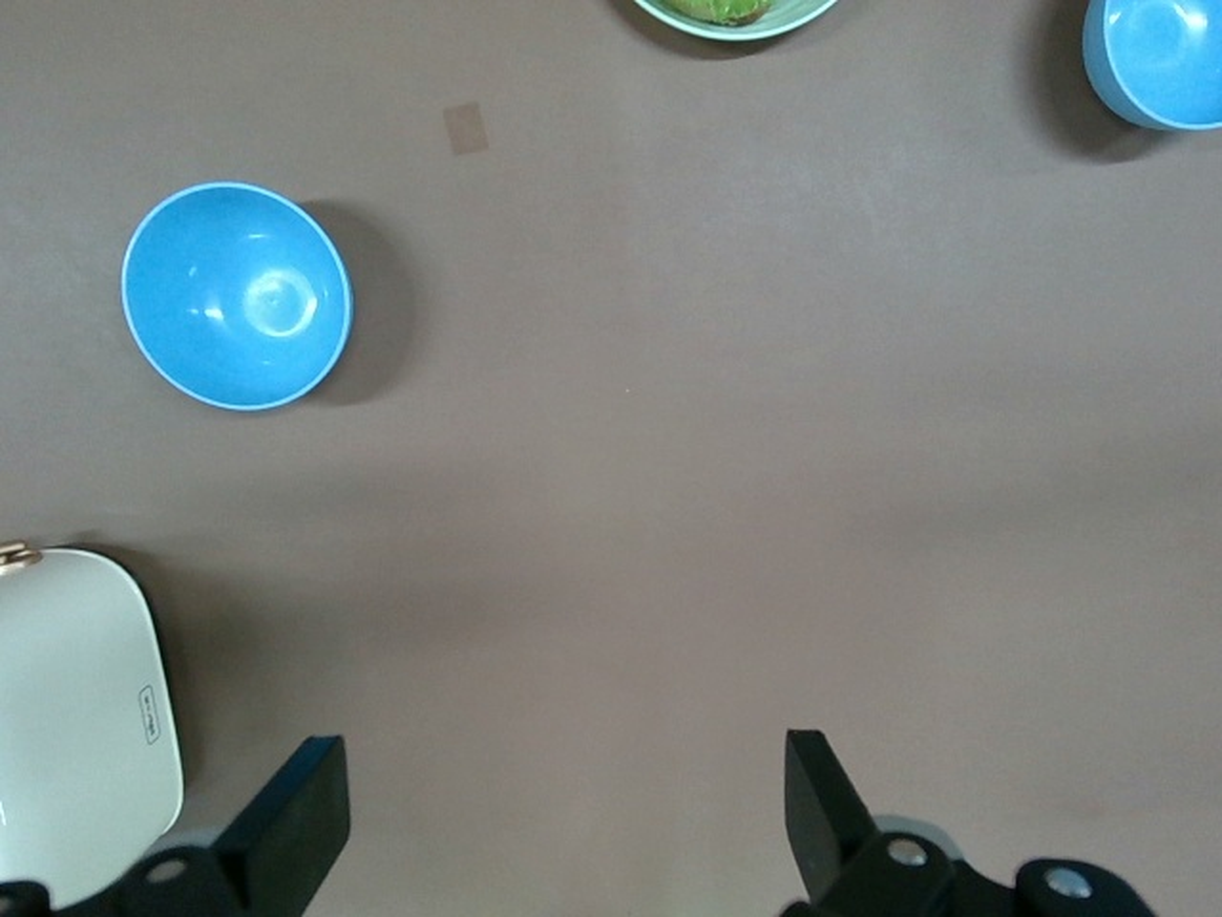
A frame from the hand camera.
The white appliance appears at a camera distance of 447 millimetres.
The physical width of the blue bowl at column 235, row 281 comes out to 133 millimetres.
Going straight from the blue bowl at column 235, row 281 to the white appliance at column 90, row 765 covers 312 millimetres.
